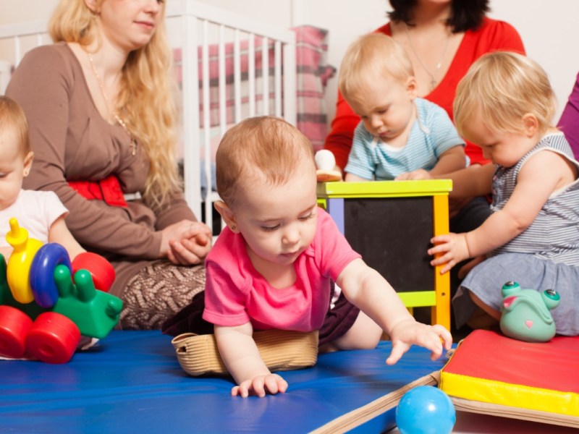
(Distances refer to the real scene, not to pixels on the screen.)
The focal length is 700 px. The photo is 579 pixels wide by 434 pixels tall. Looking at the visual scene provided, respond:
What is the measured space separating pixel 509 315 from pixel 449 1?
121cm

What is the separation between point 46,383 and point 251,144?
0.55 metres

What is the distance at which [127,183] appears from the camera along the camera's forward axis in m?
1.88

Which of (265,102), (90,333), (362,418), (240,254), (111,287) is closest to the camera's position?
(362,418)

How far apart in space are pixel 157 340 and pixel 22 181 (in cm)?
50

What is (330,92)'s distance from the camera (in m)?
2.82

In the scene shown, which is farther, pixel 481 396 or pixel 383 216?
pixel 383 216

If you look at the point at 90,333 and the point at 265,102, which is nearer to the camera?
the point at 90,333

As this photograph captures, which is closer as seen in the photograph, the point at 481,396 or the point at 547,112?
the point at 481,396

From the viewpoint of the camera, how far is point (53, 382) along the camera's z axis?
1185mm

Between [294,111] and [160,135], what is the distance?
835mm

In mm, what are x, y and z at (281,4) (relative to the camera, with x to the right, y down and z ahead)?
(-31, -862, 2840)

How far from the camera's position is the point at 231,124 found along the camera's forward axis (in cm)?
247

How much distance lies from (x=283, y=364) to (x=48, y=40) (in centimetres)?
204

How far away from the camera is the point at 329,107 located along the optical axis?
9.39ft

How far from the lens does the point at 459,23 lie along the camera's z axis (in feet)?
7.16

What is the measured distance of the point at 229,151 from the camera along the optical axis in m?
1.02

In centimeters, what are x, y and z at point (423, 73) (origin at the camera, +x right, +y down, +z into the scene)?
(43, -45, 222)

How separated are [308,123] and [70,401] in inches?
70.4

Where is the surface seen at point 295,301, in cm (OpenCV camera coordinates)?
(1, 14, 115)

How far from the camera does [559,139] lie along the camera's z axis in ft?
5.02

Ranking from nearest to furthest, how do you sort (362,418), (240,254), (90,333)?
1. (362,418)
2. (240,254)
3. (90,333)

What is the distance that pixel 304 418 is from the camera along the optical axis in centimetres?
93
